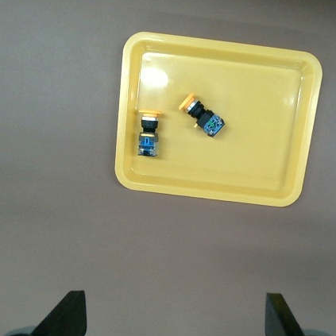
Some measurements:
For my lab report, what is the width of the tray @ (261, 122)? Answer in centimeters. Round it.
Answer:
roughly 34 cm
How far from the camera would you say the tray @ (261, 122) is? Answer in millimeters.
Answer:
It's roughly 552 mm from the lens.
